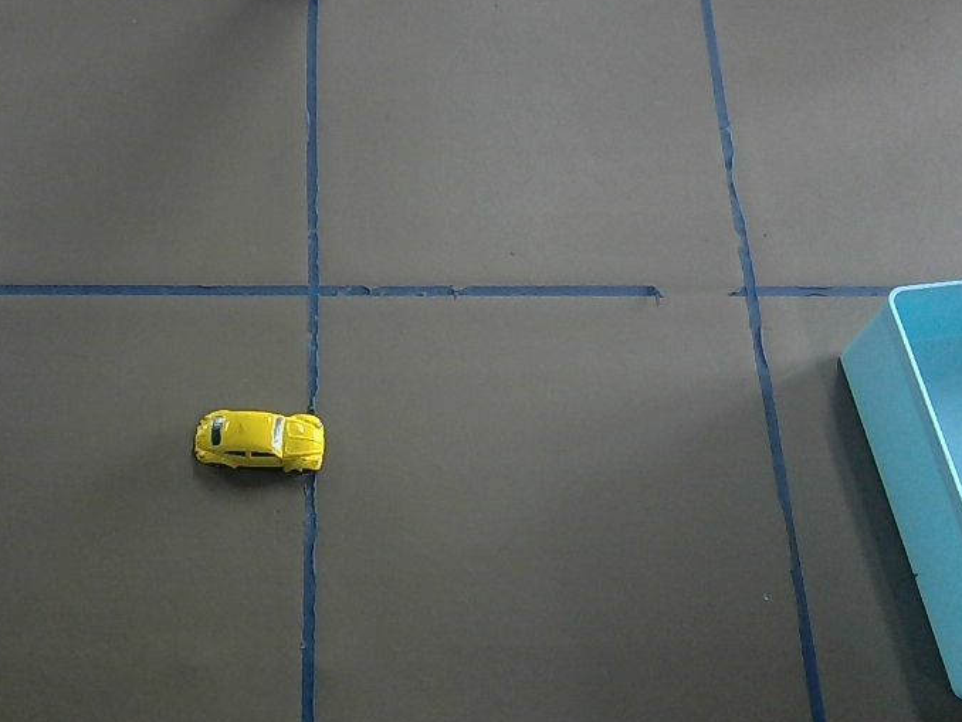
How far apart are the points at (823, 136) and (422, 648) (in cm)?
63.4
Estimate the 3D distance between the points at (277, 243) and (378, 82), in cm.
20.5
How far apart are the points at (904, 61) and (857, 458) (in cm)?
43.5
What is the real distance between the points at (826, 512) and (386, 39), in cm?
60.6
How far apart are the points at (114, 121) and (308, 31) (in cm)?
21.6
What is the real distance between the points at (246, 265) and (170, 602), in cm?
30.9
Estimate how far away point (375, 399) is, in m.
0.861
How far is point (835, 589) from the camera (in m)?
0.803
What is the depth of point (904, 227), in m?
0.926
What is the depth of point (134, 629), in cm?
79.0
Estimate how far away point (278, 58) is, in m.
0.985
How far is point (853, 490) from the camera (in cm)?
83.2
